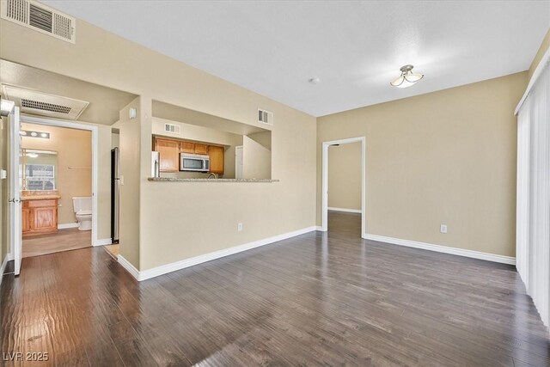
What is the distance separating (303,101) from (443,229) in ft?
11.2

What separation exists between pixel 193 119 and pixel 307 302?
310 cm

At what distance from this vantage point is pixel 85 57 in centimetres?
233

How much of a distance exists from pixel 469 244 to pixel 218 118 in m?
4.49

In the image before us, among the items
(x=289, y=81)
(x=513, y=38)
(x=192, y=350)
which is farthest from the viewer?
(x=289, y=81)

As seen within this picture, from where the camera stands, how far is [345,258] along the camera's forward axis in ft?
12.0

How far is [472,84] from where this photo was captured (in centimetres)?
367

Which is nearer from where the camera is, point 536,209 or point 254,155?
point 536,209

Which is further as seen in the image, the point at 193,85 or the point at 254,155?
the point at 254,155

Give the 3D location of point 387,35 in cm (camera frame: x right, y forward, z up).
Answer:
(122, 251, 161)

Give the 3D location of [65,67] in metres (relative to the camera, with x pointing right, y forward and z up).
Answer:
(-2.01, 2.21, 1.11)

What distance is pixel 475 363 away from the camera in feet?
5.06

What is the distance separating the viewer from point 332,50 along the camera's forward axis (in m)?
2.82

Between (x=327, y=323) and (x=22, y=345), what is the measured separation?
2295 mm

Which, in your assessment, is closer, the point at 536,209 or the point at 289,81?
the point at 536,209

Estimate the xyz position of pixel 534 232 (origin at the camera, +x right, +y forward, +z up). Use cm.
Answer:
(250, 222, -47)

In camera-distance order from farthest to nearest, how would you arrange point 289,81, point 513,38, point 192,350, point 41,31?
1. point 289,81
2. point 513,38
3. point 41,31
4. point 192,350

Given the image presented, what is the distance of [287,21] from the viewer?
233 centimetres

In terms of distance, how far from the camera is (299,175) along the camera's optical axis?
5.24 metres

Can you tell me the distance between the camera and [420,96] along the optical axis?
13.7 ft

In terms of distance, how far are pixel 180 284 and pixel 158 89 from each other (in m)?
2.40

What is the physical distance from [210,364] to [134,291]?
1498mm

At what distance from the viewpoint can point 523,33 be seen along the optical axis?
8.06ft
